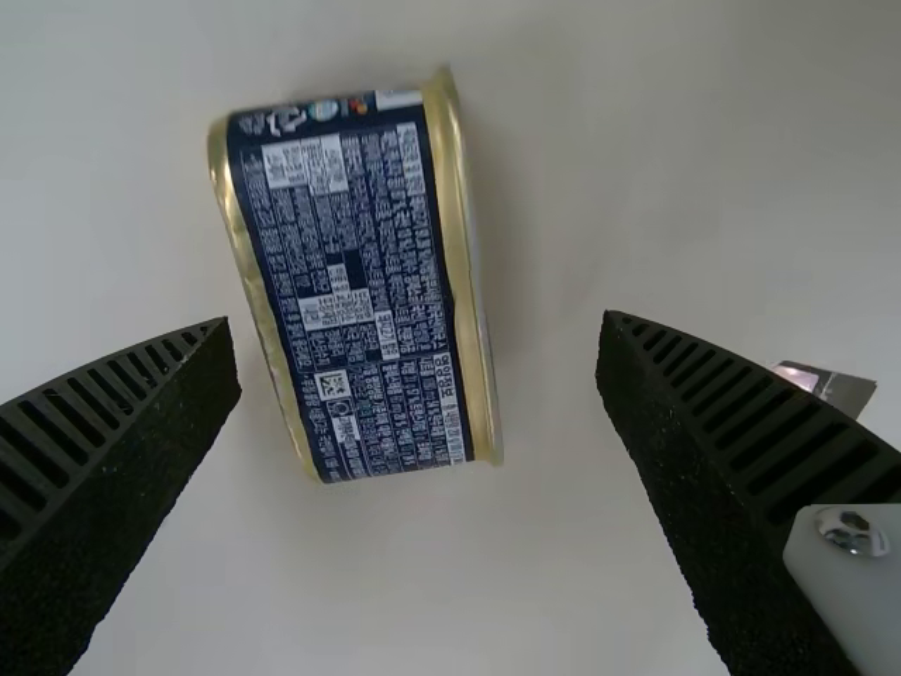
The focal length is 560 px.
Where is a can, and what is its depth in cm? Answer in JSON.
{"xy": [342, 193], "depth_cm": 10.9}
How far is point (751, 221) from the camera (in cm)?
18.5
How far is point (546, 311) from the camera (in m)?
0.185
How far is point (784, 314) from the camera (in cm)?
20.2
